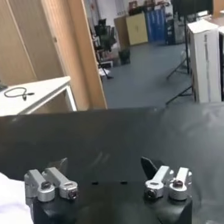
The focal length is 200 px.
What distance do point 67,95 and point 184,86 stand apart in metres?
2.016

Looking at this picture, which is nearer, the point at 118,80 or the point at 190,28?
the point at 190,28

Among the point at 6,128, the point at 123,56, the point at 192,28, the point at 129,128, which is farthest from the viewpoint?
the point at 123,56

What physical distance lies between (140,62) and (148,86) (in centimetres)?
180.2

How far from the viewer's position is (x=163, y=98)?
2.653 metres

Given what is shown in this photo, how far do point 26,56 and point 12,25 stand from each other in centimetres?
35.7

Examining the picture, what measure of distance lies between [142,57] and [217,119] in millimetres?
5087

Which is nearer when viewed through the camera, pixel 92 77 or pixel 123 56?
pixel 92 77

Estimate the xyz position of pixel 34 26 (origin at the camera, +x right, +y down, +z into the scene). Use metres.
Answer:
(-0.792, -0.879, 2.004)

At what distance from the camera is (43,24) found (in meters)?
1.938

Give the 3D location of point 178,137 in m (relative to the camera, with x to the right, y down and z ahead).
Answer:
(0.137, 0.054, 0.426)

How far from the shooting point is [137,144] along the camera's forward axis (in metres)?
0.437

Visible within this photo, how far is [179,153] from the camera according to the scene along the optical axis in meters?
0.383

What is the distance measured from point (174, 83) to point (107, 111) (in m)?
2.638

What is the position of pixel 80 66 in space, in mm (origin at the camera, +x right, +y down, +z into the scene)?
(-393, -560, 2431)

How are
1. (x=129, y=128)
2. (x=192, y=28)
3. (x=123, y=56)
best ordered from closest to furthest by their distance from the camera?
(x=129, y=128)
(x=192, y=28)
(x=123, y=56)

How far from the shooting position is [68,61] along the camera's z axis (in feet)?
7.174

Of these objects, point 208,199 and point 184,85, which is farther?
point 184,85

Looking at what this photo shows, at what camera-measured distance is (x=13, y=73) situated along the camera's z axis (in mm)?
2418

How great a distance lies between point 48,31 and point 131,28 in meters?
5.754

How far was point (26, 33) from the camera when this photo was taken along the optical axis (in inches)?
83.51

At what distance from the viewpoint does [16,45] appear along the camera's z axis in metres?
2.239

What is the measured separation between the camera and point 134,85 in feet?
11.277
